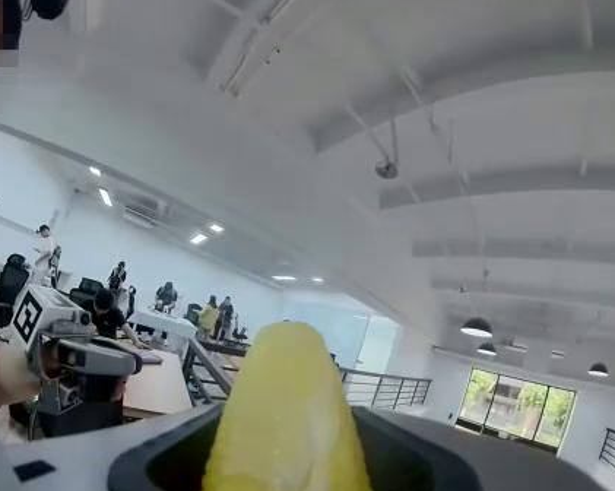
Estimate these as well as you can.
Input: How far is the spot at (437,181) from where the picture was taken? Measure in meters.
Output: 2.85
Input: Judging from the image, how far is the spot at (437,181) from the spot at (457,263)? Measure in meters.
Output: 2.18
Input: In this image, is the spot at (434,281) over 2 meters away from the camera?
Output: yes
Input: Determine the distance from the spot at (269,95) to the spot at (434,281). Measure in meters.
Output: 5.08
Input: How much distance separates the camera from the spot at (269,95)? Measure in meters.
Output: 2.28
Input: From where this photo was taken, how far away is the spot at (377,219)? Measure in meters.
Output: 3.64
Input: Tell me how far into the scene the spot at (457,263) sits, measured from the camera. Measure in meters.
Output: 4.10
